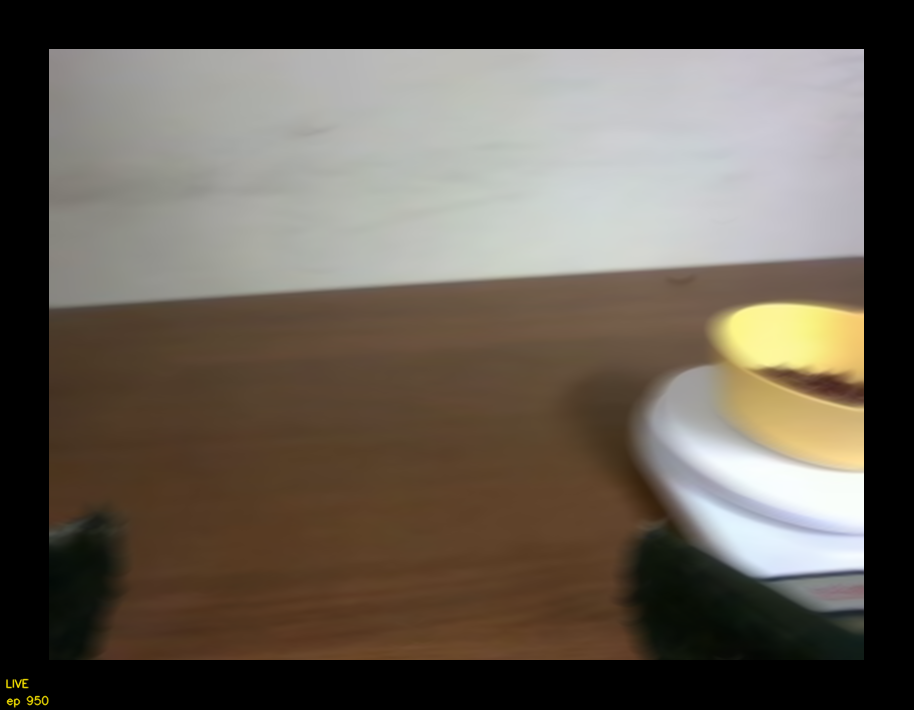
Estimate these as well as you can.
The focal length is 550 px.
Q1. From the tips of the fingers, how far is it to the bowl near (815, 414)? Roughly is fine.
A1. 272 millimeters

